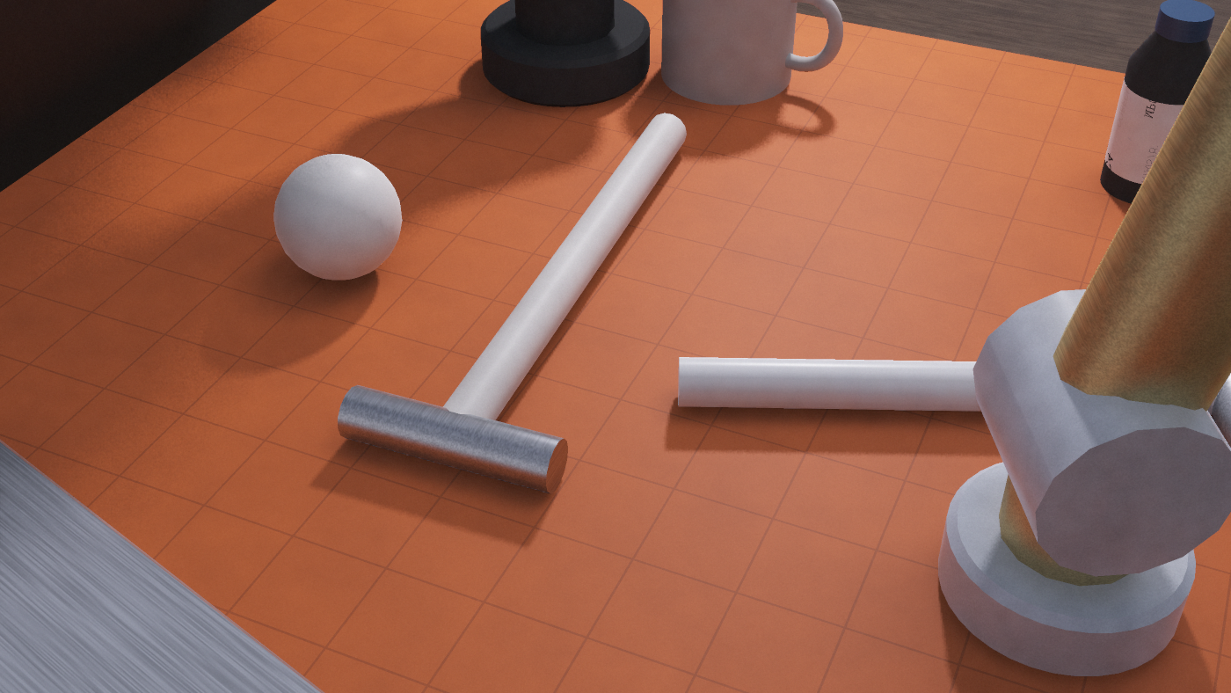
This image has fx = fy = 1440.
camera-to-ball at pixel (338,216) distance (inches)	30.4
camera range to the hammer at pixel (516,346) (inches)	28.9
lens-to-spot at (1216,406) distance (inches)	27.9
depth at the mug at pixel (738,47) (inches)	37.5
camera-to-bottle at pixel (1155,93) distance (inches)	32.9
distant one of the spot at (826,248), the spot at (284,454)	spot at (826,248)
